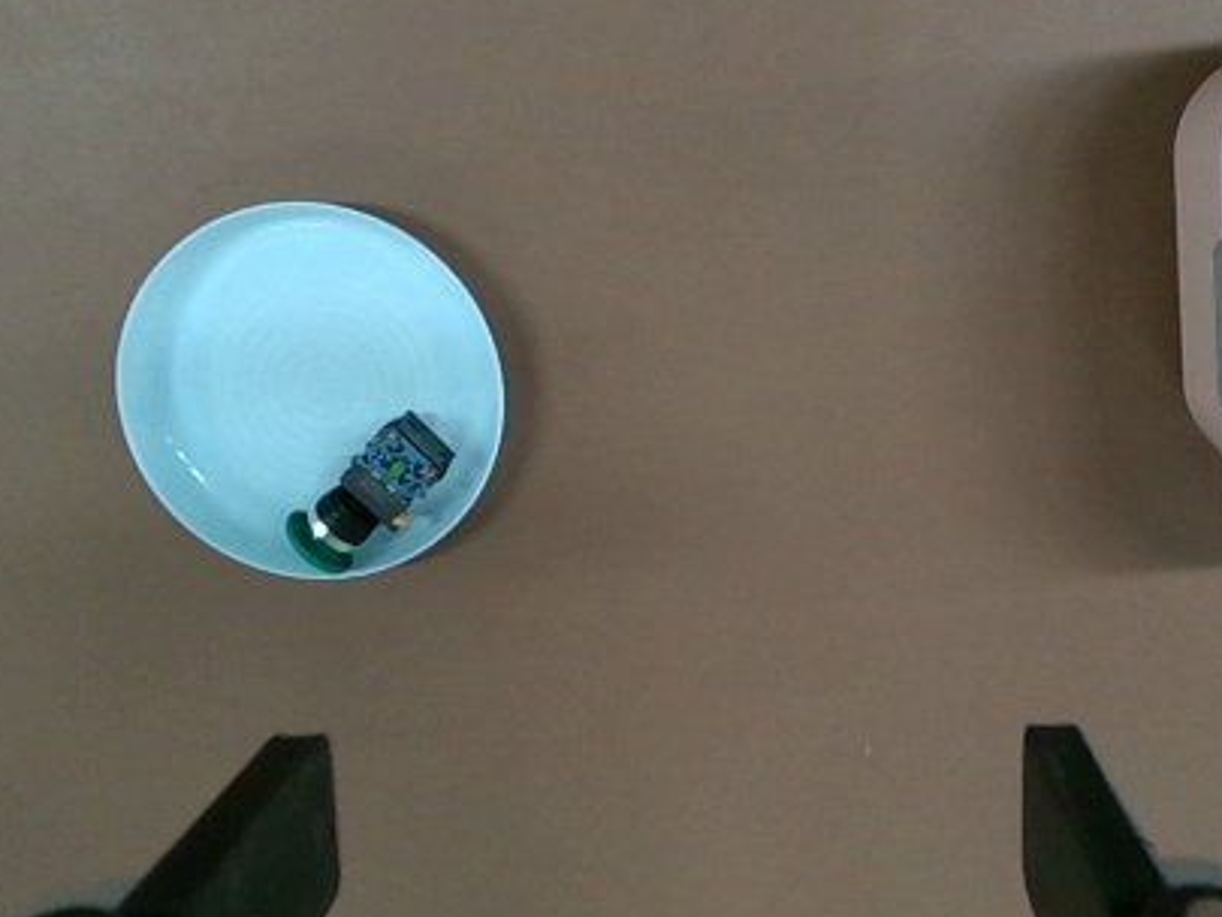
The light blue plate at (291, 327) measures 18 cm across.
